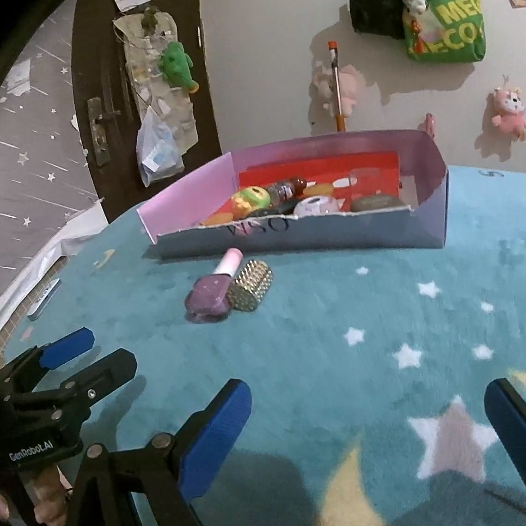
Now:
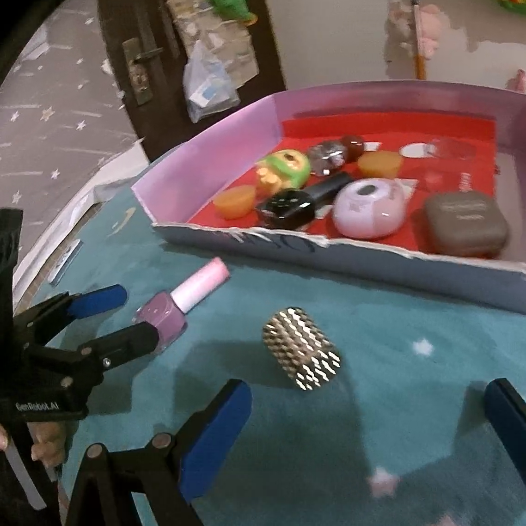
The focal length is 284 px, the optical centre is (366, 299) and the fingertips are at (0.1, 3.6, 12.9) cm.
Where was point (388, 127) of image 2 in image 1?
[321, 169]
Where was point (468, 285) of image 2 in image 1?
[383, 233]
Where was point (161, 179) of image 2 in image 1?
[155, 207]
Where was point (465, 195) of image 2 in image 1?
[377, 195]
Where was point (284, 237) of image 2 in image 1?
[270, 220]
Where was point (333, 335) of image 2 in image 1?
[303, 276]
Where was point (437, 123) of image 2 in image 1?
[356, 161]
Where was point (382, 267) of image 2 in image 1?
[330, 232]
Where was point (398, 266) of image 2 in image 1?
[339, 227]
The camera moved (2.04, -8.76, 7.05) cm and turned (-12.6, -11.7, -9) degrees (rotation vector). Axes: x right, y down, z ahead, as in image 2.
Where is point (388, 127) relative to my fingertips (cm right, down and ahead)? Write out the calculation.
Match in image 1: (321, 169)
Lens distortion: too large to triangulate
Depth by eye ≈ 26.7 cm
Right of the camera ≈ 2.4 cm
Down from the camera ≈ -18.8 cm
From the fingertips = (right, down, depth) - fingertips = (2.4, -18.8, 26.7) - (0.1, 3.6, 12.9) = (2.3, -22.4, 13.8) cm
Between the fingers? no
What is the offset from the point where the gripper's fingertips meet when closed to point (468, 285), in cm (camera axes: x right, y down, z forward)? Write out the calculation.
Match in image 1: (383, 233)
Lens distortion: small
With the camera's turn undone = (383, 233) rotated by (12.6, 11.7, 9) degrees = (464, 167)
Disparity in y = 167 - 285 = -118 px
Pixels from centre = 167 - 299 = -132 px
Depth = (focal length * move down - pixels from centre * move ahead) / disparity = (284 * (-8.76) - (-132) * 7.05) / (-118) = (-2487.84 - (-930.6)) / (-118) = -1557.24 / (-118) = 13.2 cm
Right of the camera ≈ 5.0 cm
Down from the camera ≈ -0.7 cm
From the fingertips = (right, down, depth) - fingertips = (5.0, -0.7, 13.2) - (0.1, 3.6, 12.9) = (4.9, -4.3, 0.3) cm
Between the fingers? no
